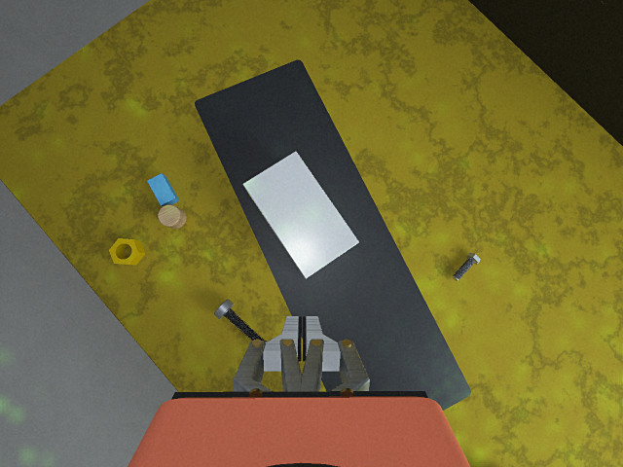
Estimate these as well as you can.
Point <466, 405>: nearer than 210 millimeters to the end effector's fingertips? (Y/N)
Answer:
N
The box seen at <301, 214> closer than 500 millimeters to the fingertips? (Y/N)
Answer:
Y
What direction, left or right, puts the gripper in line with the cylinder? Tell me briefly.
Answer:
Hmm, left.
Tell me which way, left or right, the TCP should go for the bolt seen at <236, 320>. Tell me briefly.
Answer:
Hmm, left.
